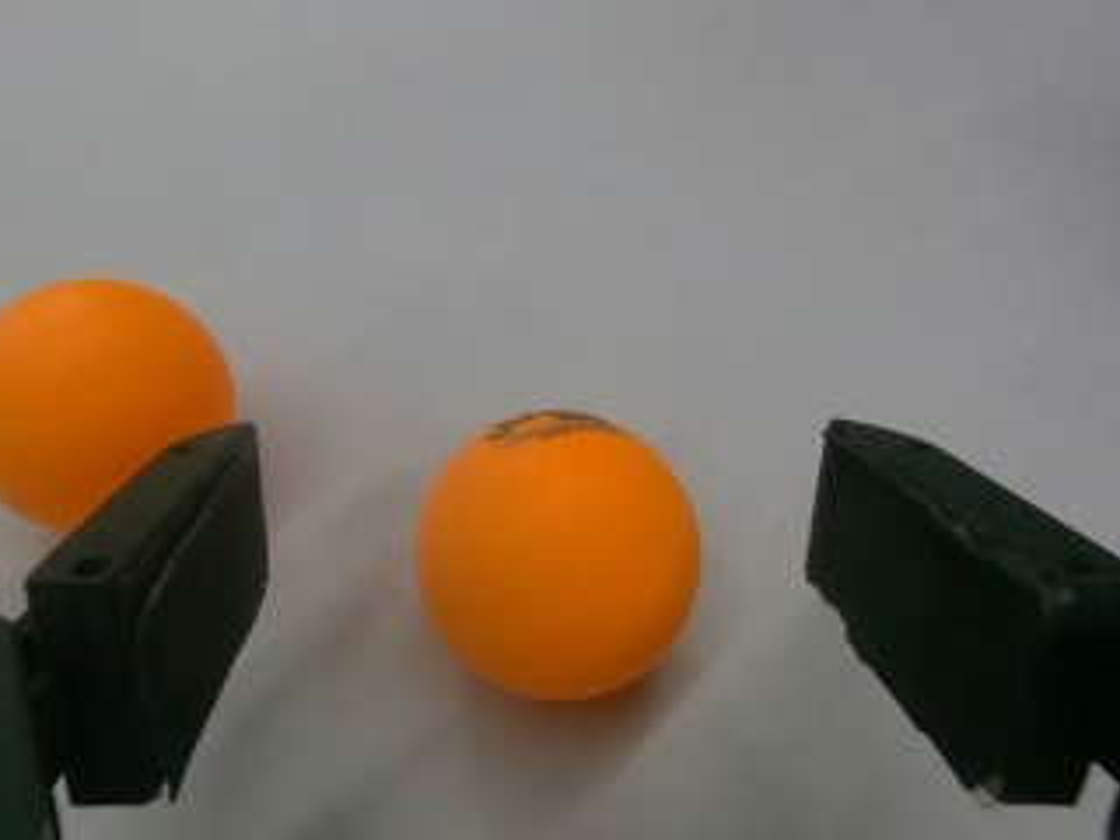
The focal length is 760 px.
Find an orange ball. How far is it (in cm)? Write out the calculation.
Location: (558, 547)
Endpoints: (558, 414), (558, 698)
Span in the image = 698 - 414 = 284 px
Physical span ≈ 3.7 cm
Distance from the camera = focal length · physical span / span in the image = 760 · 3.7 / 284 = 9.9 cm
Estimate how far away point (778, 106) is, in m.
0.239
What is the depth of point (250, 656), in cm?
11.8
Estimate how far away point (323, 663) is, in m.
0.118
